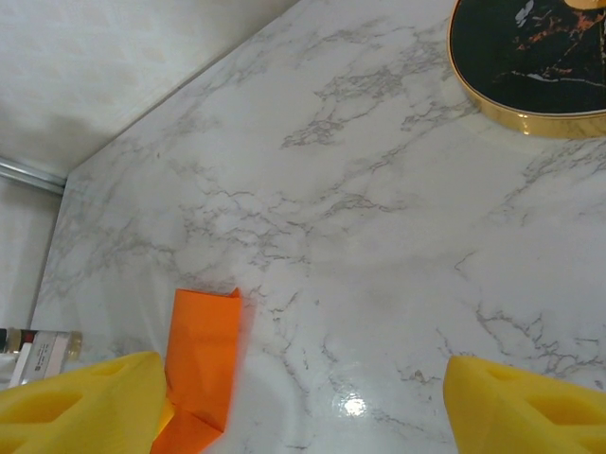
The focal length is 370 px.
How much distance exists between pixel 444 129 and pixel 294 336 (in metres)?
0.17

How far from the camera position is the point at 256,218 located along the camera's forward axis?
33.0 centimetres

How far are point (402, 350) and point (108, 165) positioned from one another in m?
0.56

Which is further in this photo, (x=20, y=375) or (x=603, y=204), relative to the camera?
(x=20, y=375)

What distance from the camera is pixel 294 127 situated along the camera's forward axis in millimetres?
332

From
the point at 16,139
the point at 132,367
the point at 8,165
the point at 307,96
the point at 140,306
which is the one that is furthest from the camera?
the point at 8,165

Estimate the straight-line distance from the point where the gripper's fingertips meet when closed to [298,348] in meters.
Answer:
0.18

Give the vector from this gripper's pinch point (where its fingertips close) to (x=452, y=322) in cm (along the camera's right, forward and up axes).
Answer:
(8.1, 11.1, -1.5)

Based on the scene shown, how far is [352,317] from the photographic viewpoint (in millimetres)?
243

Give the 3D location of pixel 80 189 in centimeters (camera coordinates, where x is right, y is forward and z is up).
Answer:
(-38.8, 64.4, 7.1)

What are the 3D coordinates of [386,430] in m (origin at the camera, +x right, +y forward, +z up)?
(0.047, 0.209, -0.114)

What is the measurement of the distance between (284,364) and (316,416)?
4.2cm

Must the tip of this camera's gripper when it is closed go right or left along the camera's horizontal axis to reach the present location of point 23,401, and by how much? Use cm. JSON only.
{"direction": "left", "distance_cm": 5.2}

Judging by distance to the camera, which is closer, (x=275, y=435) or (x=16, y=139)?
(x=275, y=435)

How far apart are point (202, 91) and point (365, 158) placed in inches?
11.01

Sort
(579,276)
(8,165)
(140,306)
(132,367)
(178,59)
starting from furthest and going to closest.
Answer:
(8,165) > (178,59) > (140,306) > (579,276) > (132,367)

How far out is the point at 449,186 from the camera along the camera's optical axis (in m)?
0.23

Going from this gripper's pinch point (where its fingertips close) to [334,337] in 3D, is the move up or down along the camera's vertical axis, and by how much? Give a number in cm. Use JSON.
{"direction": "down", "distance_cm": 3.5}

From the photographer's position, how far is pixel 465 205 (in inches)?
8.55

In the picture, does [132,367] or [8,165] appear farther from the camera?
[8,165]

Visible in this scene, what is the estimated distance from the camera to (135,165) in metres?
0.52

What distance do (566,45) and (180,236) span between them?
354 millimetres

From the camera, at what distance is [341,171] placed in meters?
0.28

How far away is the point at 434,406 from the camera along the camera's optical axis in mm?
197

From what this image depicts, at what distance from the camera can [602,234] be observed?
173 millimetres

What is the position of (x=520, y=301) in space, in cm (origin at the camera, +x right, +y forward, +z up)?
(11.0, 18.6, -3.6)

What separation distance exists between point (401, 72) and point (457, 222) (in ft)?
0.42
